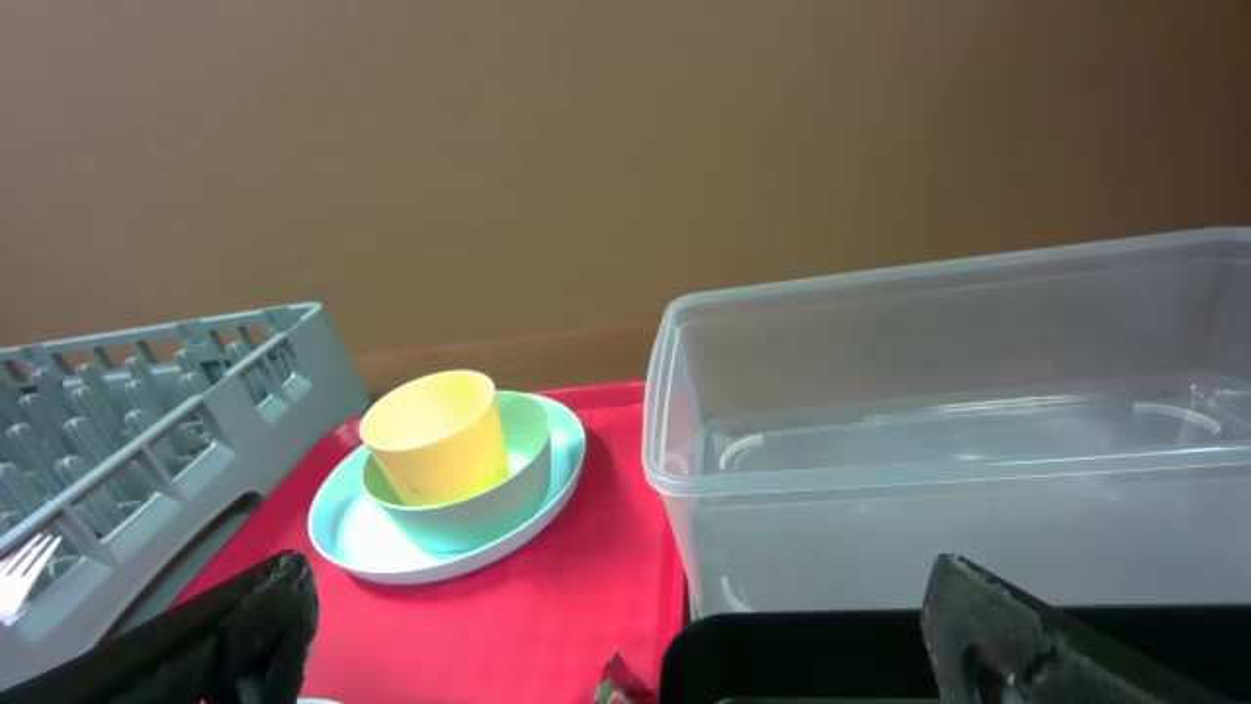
Horizontal centring check: should the pale blue plate @ (358, 538) move left or right, with the camera held still?
Answer: right
Given a maximum jaw aperture of 3 centimetres, is the yellow cup @ (432, 433) too wide to be grasped between the jaws? Reply YES or NO.
Answer: YES
